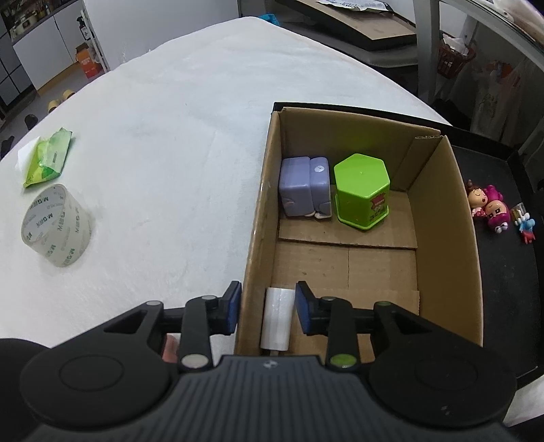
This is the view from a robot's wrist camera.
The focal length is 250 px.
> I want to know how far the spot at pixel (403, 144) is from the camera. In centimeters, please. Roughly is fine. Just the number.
19
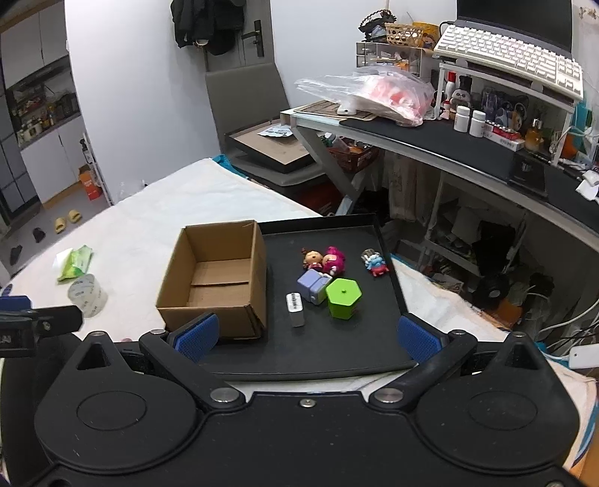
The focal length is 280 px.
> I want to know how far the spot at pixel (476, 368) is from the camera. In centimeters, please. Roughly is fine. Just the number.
8
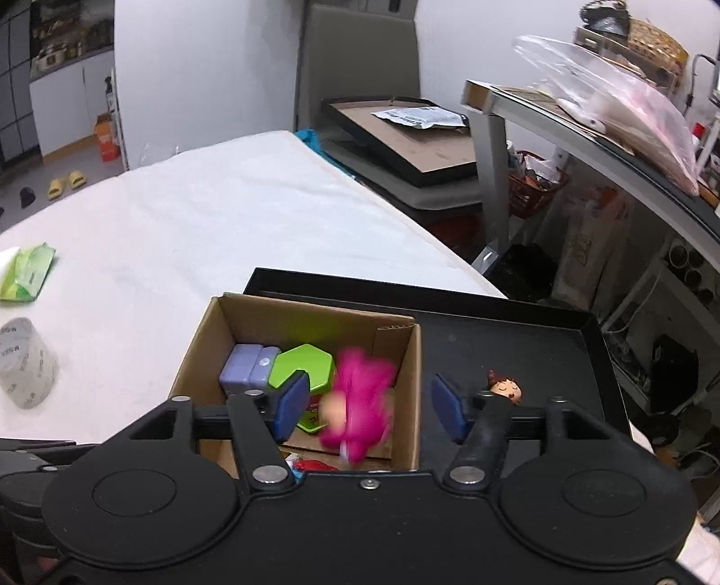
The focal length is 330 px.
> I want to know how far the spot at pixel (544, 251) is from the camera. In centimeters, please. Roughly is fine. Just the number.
83
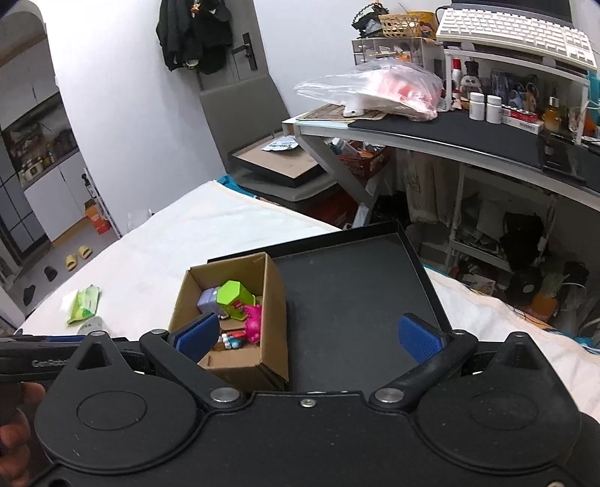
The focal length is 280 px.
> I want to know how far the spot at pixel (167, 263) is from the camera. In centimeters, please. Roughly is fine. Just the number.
64
